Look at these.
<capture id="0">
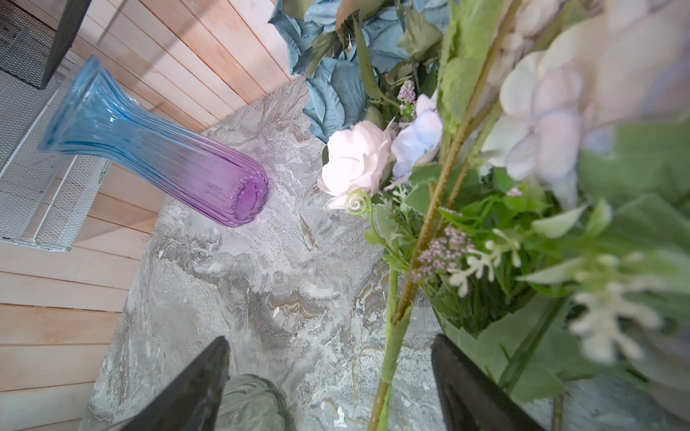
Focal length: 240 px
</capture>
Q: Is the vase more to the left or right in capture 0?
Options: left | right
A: left
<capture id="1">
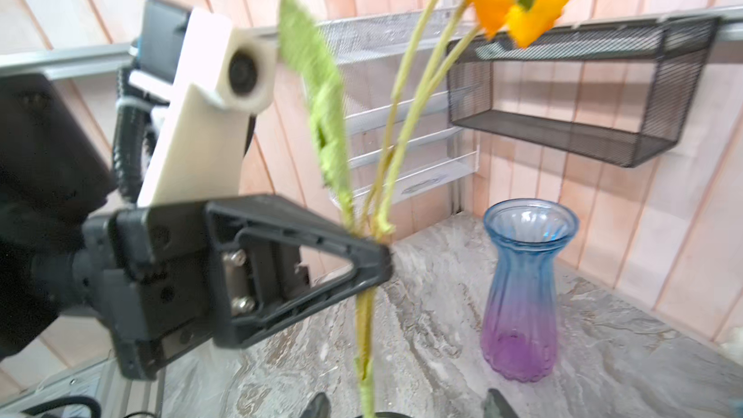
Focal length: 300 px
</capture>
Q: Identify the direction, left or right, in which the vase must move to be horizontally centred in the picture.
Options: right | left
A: left
